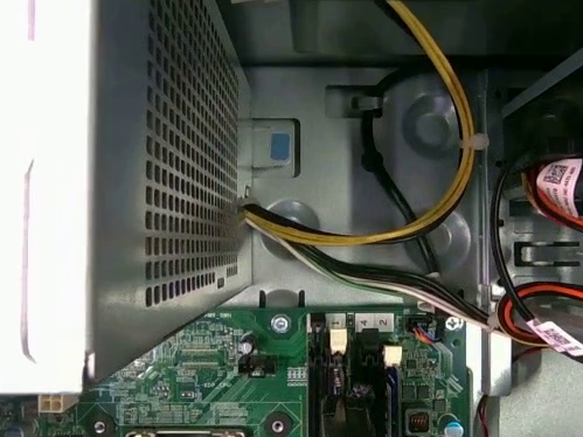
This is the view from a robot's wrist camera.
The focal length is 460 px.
Operator: depth from camera for point x=363, y=335
Robot: 18.0 centimeters
Operator: Need depth of point x=16, y=424 from the camera.
Robot: 19.8 centimeters
Operator: what is distance of point x=557, y=347 to the camera
Robot: 12.7 centimeters
Operator: Please give distance of point x=16, y=424 from point x=376, y=268.
Robot: 16.7 centimeters
Operator: So which is further, point x=390, y=162 or point x=151, y=53?
Robot: point x=390, y=162
Operator: Are the camera and point x=227, y=276 separated by more than 7.1 centimeters? Answer yes or no.
Robot: yes
